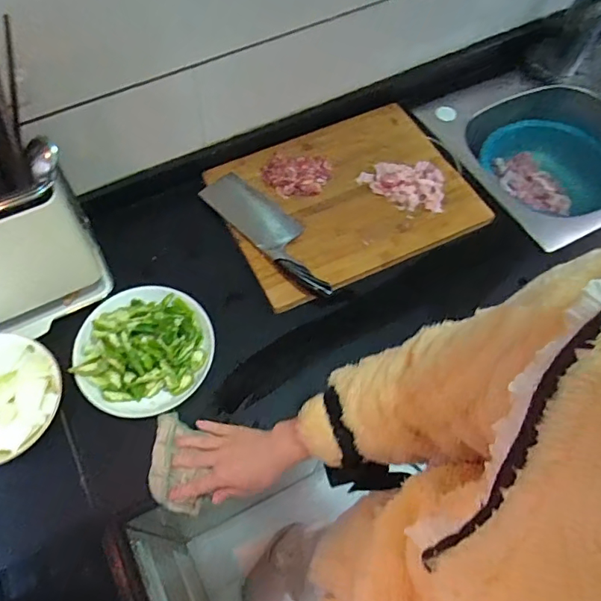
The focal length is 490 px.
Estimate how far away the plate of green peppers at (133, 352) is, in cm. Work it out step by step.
Edges: (71, 353), (215, 353)
Physical size ≈ 20.6 cm
Size in the image = 215 − 71 = 144 px
Depth = focal length × physical size ÷ size in the image = 490 × 20.6 ÷ 144 = 70.1 cm
